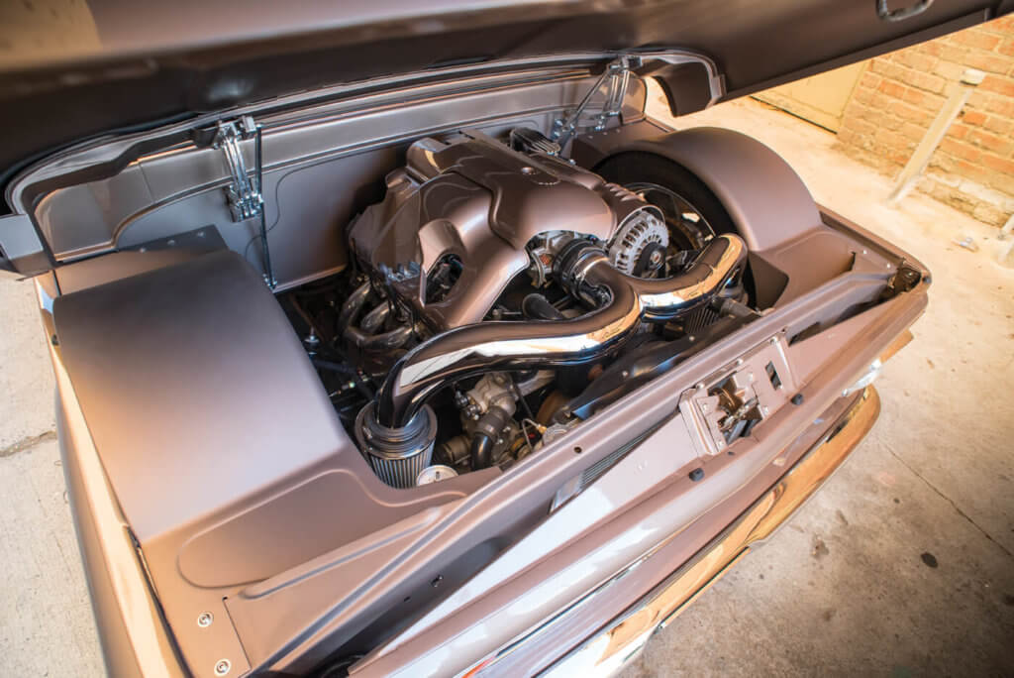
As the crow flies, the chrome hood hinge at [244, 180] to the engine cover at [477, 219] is 0.47 meters.
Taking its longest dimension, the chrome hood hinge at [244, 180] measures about 0.33 meters.
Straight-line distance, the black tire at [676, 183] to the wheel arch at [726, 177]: 0.14 meters.
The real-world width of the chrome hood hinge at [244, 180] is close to 0.08 meters.
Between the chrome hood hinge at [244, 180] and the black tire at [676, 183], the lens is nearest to the chrome hood hinge.
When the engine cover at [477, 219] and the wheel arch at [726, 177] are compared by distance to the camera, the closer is the engine cover.
